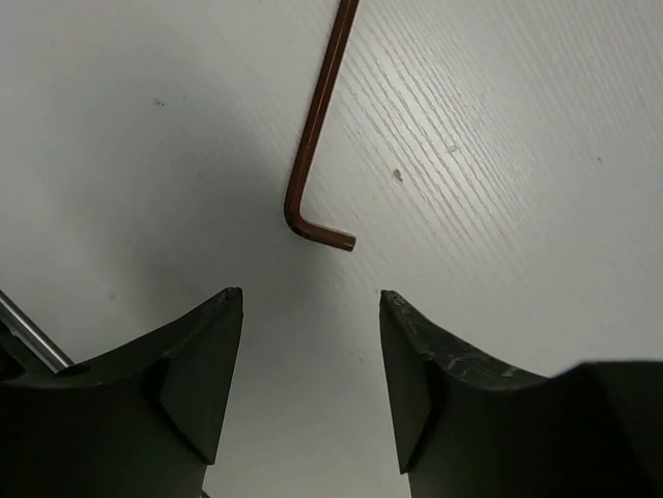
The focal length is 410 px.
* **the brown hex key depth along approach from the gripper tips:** 58mm.
